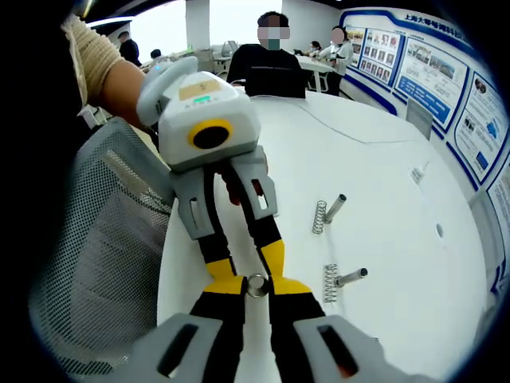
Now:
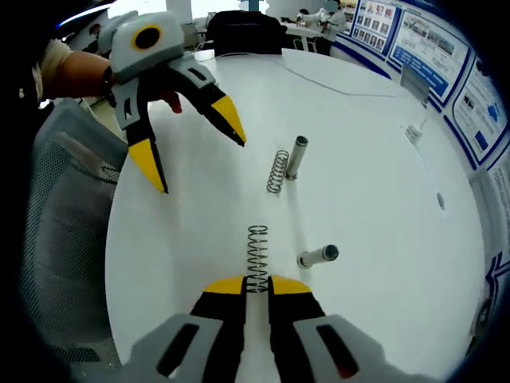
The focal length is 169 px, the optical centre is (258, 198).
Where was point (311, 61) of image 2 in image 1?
[333, 107]
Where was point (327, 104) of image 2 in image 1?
[349, 154]
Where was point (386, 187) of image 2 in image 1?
[394, 225]
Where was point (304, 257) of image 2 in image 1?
[339, 279]
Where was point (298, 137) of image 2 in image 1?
[340, 195]
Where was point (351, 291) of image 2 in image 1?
[370, 303]
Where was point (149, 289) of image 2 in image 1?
hidden
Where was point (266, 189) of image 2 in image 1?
[312, 231]
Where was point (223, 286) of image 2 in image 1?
on the gripper
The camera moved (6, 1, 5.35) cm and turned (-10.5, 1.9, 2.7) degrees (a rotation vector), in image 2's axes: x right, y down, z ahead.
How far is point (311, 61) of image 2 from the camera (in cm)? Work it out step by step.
In image 1: (333, 107)
Lens distortion: too large to triangulate
Depth ≈ 40.3 cm
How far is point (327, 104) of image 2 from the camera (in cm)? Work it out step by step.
In image 1: (349, 154)
Lens distortion: too large to triangulate
Depth ≈ 27.4 cm
